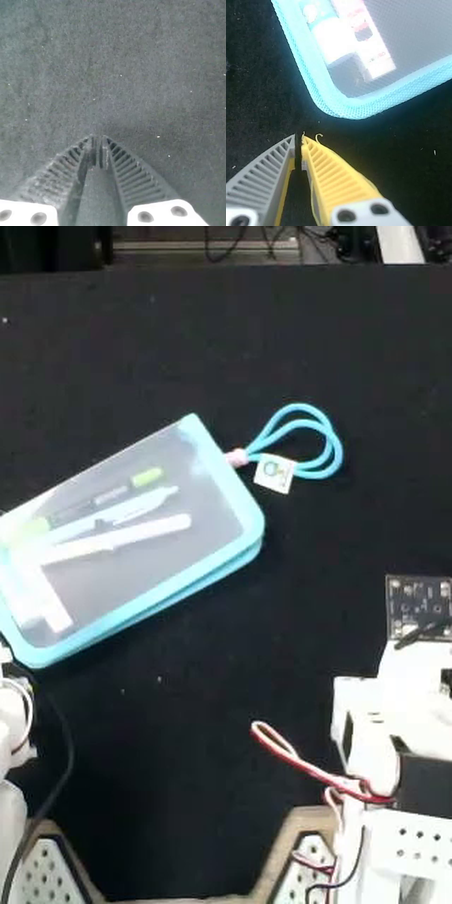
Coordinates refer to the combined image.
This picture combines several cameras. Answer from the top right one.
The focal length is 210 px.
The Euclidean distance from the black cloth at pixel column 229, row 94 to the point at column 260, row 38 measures 4.1 centimeters.
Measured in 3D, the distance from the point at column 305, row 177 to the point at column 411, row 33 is 11.3 centimeters.
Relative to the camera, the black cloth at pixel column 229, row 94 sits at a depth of 13.1 centimeters.
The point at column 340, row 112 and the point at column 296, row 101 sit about 3.4 centimeters from each other.
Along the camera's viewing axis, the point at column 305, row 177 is 13.4 centimeters out.
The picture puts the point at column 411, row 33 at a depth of 14.1 centimeters.
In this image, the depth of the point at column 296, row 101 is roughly 13.6 centimeters.
